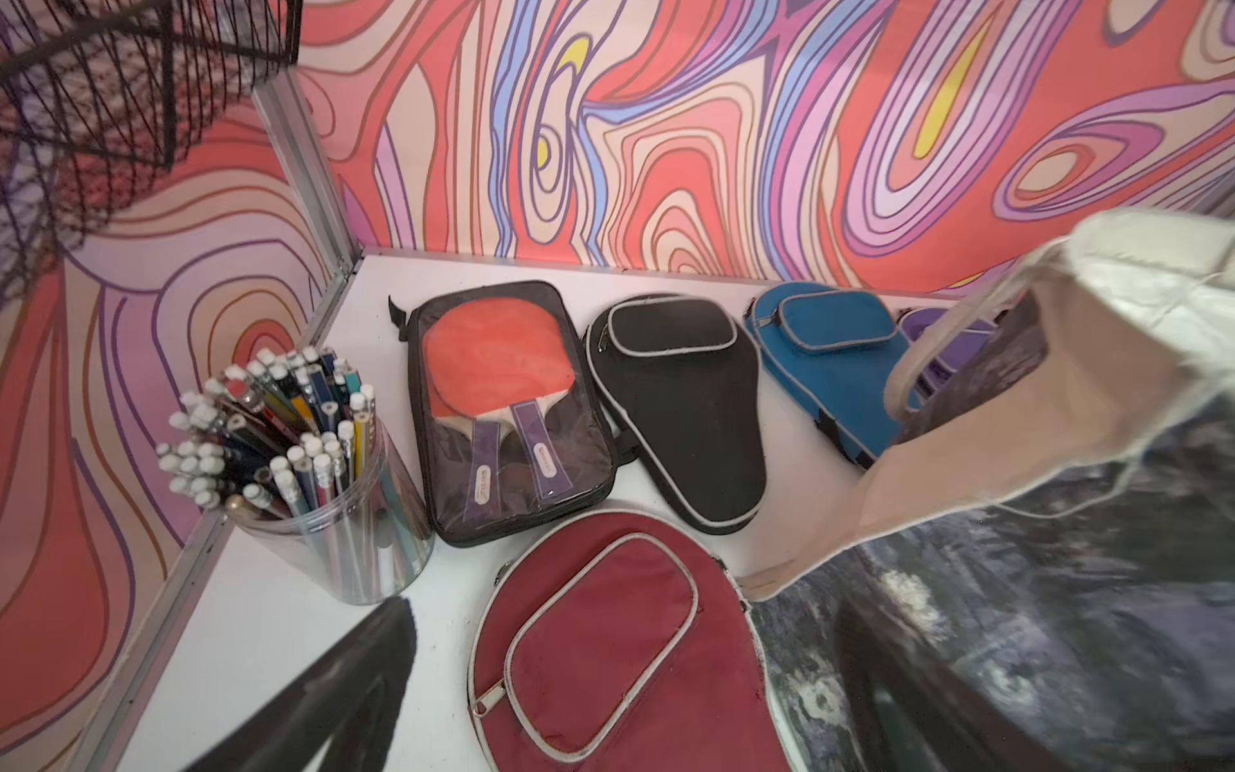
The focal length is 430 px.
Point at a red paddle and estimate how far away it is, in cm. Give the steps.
Pixel: (495, 349)
Edges: (464, 415), (574, 380)
Size in pixels = √((574 - 464)² + (415 - 380)²) = 115 px
Real size ≈ 11.4 cm
Distance from the camera = focal length · real size / size in pixels = 430 · 11.4 / 115 = 42.6 cm
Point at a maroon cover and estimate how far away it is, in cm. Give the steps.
Pixel: (624, 615)
Edges: (476, 641), (754, 641)
Size in pixels = 754 - 476 = 278 px
Real size ≈ 19.9 cm
Distance from the camera = focal length · real size / size in pixels = 430 · 19.9 / 278 = 30.8 cm
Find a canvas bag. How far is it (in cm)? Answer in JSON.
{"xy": [1125, 307], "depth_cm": 16.8}
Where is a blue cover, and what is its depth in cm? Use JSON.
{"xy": [833, 355], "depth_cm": 51.5}
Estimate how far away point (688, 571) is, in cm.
33.3
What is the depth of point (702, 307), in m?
0.517
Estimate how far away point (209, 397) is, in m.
0.217
